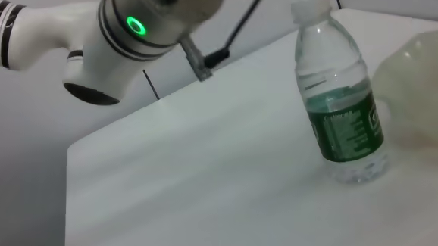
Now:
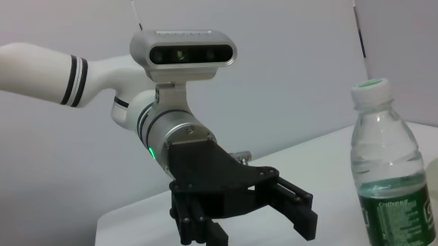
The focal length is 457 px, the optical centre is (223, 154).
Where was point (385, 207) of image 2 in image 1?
[330, 121]
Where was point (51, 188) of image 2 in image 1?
[10, 126]
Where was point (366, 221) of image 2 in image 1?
[315, 134]
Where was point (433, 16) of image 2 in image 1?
out of view
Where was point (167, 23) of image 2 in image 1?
out of view
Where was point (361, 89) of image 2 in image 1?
[297, 1]
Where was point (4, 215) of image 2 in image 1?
out of view
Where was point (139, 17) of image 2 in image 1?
out of view
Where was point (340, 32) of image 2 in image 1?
out of view
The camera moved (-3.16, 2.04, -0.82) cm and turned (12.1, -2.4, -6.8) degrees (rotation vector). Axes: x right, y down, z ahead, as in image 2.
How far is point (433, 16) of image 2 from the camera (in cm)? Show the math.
Same point in image 1: out of view, so can't triangulate
Estimated depth: about 71.4 cm
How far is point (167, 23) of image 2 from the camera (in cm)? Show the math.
Same point in image 1: out of view, so can't triangulate
Estimated depth: about 83.5 cm
